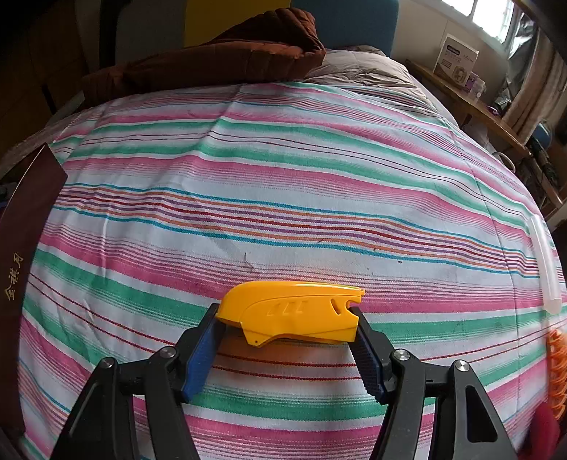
How far into the scene is pixel (433, 226), counting from the camera, in cm? Tell me briefly.
Maybe 16.0 centimetres.
What is the depth value of pixel (237, 92), in cm? Tell me briefly.
25.0 centimetres, roughly.
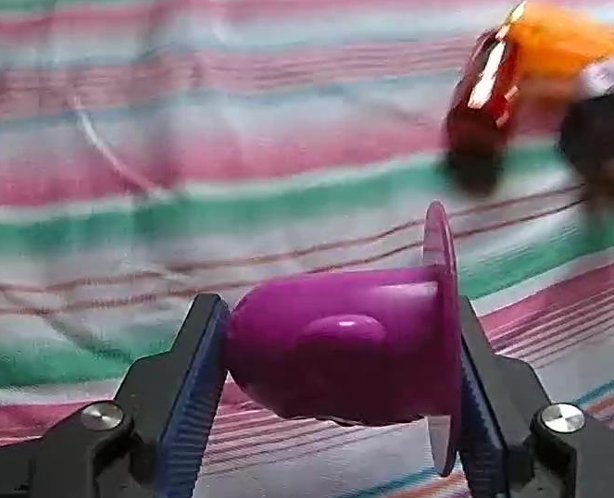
How far into the scene is pixel (543, 293), counting from the camera, in cm? Tell me briefly.
Maybe 18.3 centimetres.
What is the depth value of pixel (487, 70), in cm? Tell me briefly.
21.3 centimetres, roughly.
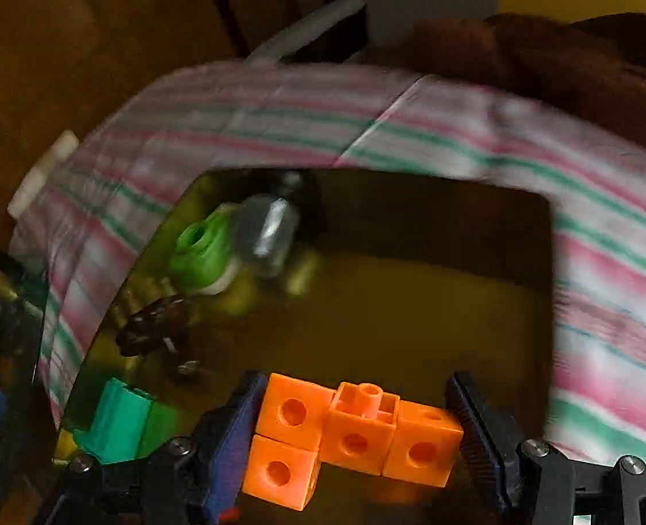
How far into the scene is pixel (380, 490), counting from the camera, in cm? Tell me briefly.
Maybe 16.2 centimetres.
What is the depth value of pixel (181, 202), in cm? Tell me briefly.
27.1 centimetres, roughly.
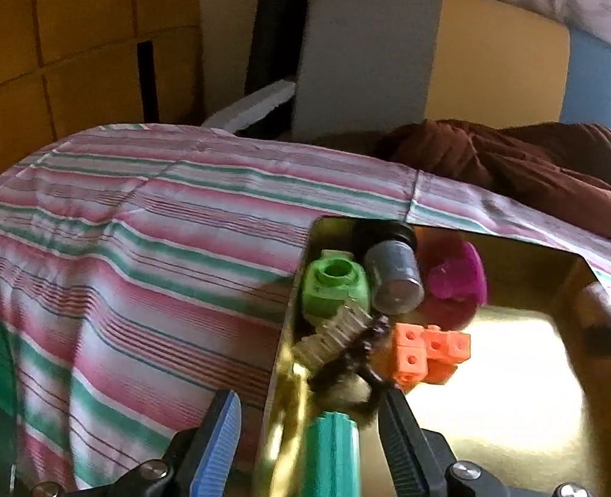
How far into the scene is pixel (523, 312), counting from the camera, in cm? Tell me briefly.
Maybe 31.5 centimetres.
What is the depth value of pixel (328, 239), in cm? Tell me briefly.
33.0 centimetres, roughly.
